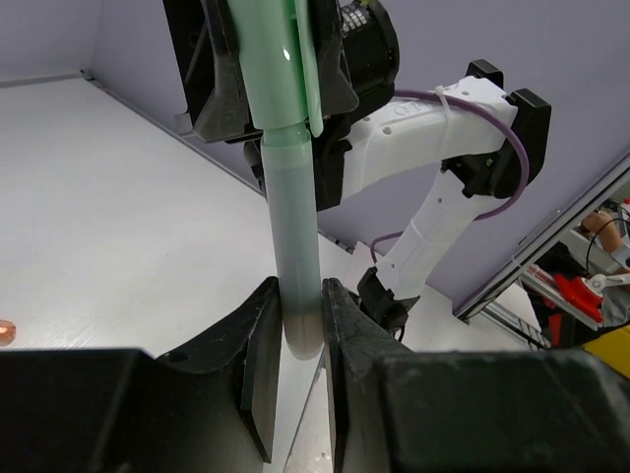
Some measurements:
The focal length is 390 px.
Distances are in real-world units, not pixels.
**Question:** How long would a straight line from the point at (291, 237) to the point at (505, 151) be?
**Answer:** About 0.344 m.

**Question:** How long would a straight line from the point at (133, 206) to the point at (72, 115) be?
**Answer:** About 0.249 m.

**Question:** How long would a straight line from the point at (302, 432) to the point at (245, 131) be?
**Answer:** About 0.430 m.

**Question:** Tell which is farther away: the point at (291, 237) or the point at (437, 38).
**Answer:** The point at (437, 38).

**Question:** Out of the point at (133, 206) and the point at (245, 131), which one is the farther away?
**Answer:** The point at (133, 206).

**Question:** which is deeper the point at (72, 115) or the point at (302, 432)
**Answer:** The point at (72, 115).

